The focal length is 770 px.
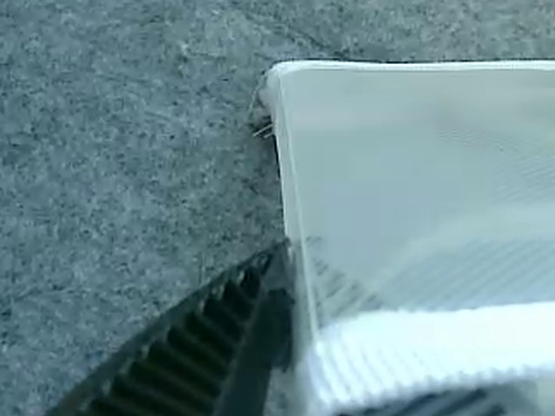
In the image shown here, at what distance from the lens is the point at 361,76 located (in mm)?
280

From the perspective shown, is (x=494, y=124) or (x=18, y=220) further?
(x=18, y=220)

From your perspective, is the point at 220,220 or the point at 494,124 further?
the point at 220,220

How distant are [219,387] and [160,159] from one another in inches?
7.60

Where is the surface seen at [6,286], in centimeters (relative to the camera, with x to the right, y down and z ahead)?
(-9.3, 2.6, 27.7)

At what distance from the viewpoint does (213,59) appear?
0.965 feet

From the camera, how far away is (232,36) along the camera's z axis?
296mm

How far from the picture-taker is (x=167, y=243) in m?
0.279

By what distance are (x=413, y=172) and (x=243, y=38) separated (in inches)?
4.04

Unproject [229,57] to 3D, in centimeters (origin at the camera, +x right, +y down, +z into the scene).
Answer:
(-1.8, -5.7, 29.4)

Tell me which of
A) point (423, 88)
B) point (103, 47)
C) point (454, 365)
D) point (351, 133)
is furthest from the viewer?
point (103, 47)

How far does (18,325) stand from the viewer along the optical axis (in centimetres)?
27.4

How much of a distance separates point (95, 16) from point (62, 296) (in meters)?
0.107

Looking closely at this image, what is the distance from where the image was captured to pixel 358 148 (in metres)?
0.238

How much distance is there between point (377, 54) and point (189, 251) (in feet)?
0.334

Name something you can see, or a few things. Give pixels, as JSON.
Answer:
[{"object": "pouch", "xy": [514, 205]}]

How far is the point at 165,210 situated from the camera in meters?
0.281

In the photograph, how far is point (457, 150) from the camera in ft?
0.780
